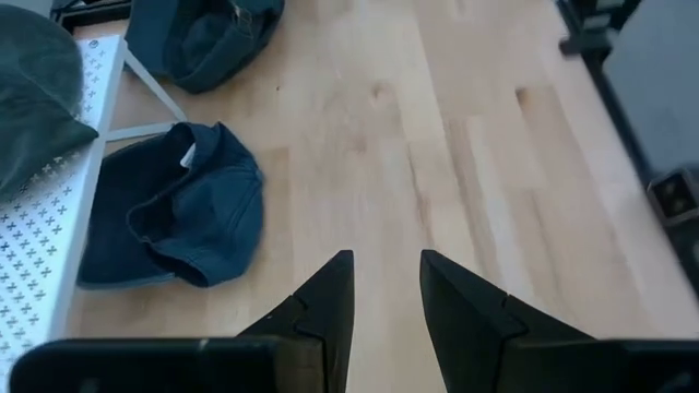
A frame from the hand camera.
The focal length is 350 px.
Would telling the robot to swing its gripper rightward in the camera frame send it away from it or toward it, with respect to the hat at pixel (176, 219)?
away from it
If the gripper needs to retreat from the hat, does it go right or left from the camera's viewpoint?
right
